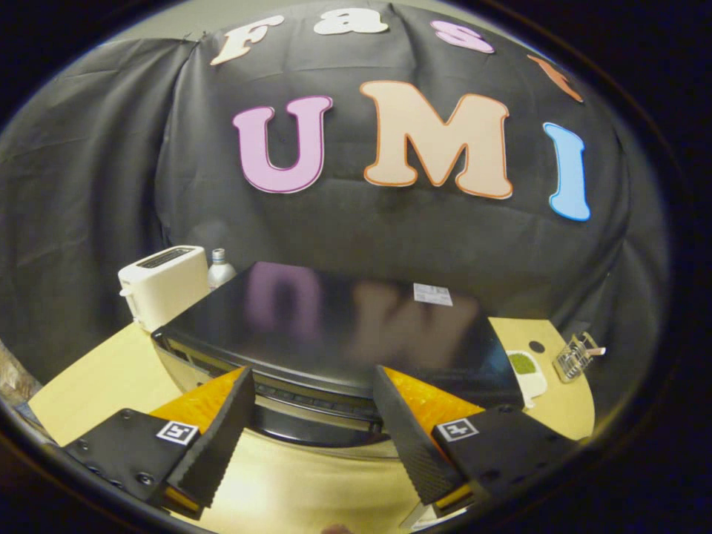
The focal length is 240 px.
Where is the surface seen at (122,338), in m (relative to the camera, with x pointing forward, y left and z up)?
(0.332, 0.517, -0.183)

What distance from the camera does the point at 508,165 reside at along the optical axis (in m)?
0.443

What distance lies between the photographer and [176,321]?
0.582 feet

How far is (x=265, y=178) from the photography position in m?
0.588

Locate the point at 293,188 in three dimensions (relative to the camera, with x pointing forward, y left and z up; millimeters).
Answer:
(586, 156, 237)

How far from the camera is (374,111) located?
454mm

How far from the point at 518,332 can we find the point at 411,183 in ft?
1.606

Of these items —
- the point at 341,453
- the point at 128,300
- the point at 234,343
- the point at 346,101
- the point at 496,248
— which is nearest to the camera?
the point at 234,343

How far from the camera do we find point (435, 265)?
59.0cm

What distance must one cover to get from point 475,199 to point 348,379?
52.4 cm

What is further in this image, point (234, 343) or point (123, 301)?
point (123, 301)

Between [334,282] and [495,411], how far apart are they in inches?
9.61

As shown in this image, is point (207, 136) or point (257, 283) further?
point (207, 136)

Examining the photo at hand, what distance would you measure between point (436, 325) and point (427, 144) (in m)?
0.460

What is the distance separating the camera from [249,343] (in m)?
0.172

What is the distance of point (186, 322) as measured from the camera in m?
0.179

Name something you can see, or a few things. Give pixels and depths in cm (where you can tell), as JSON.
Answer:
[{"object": "toaster oven", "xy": [328, 326], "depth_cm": 20.9}, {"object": "door handle", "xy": [314, 434]}, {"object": "small bottle", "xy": [219, 268], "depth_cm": 44.4}, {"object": "small wire rack", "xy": [573, 357]}, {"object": "white slot toaster", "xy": [163, 285], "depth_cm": 38.3}]

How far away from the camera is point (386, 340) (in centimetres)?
19.8
